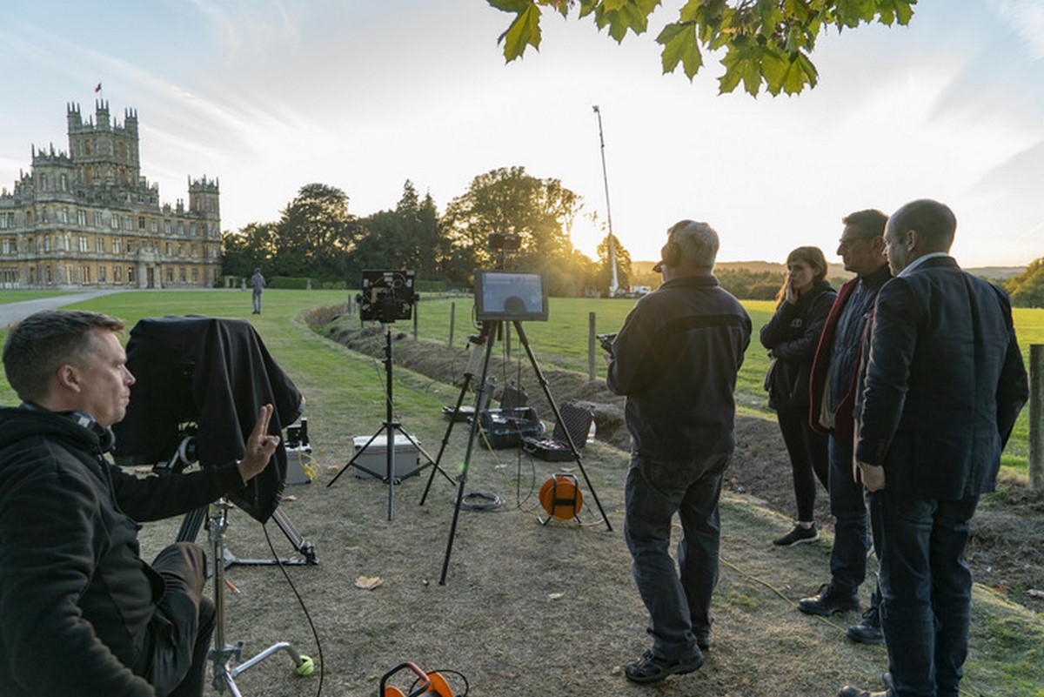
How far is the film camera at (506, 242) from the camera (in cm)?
527.1
